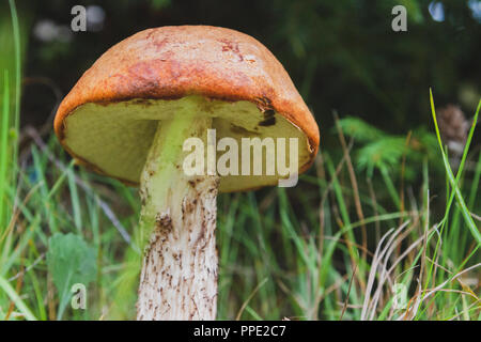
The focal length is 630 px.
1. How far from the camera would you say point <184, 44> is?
The z-distance from the camera to point <184, 44> is 22.2 cm.
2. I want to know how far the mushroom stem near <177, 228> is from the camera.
The z-distance from the camera to the mushroom stem near <177, 228> is 23.9 cm.
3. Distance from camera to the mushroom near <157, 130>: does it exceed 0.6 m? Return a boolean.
false
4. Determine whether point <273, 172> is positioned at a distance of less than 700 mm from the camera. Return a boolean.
true
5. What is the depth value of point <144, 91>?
Point <144, 91> lies at roughly 21.2 cm from the camera.
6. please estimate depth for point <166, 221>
The range from the camera to point <166, 221> is 23.9 cm.
